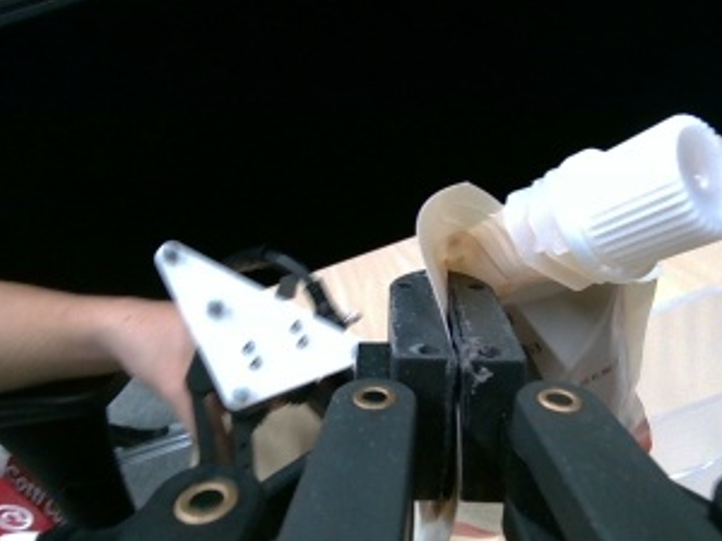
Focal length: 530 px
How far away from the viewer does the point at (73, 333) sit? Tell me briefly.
Its depth is about 0.346 m.
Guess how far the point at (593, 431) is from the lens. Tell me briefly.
It's about 0.061 m away.
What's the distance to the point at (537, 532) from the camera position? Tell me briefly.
Somewhere near 0.062 m.
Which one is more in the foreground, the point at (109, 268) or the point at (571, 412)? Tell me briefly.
The point at (571, 412) is the nearer one.
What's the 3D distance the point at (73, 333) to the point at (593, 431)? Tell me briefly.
Roughly 0.356 m.
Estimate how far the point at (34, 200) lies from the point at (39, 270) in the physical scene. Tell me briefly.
Roughly 0.169 m in a straight line.
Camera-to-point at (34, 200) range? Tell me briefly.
1.102 m, roughly.
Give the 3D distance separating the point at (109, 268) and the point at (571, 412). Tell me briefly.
roughly 1.256 m
